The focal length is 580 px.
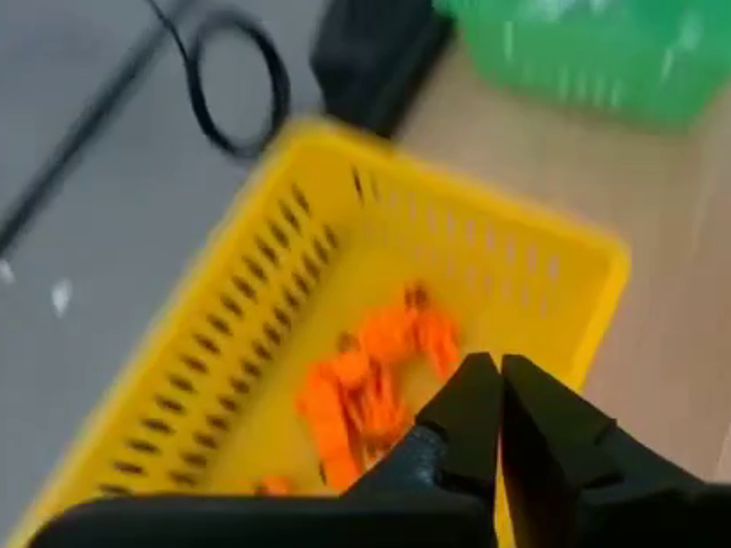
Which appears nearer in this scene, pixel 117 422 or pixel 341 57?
pixel 117 422

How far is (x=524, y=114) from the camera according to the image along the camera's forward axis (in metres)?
0.235

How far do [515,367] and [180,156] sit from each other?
218 mm

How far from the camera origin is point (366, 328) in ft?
0.653

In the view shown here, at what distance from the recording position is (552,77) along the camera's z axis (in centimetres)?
22.0

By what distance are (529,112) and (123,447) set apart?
0.192 m

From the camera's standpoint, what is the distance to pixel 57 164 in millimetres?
287

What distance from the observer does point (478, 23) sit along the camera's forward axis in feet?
0.680

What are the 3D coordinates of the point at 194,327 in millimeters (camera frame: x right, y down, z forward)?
(-51, 16, 183)

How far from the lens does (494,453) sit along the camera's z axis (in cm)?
6.6

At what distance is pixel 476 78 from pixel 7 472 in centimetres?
24.3

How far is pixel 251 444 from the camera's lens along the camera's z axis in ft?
0.680

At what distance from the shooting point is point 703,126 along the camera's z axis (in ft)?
0.697

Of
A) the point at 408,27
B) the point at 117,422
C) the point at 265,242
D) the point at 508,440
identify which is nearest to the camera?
the point at 508,440

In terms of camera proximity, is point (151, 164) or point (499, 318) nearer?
point (499, 318)

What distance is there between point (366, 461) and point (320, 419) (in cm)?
2.1

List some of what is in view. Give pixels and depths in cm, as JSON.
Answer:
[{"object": "yellow bin", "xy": [203, 373], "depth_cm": 19.3}]

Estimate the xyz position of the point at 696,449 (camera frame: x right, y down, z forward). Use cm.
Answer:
(10.6, 5.7, 17.2)
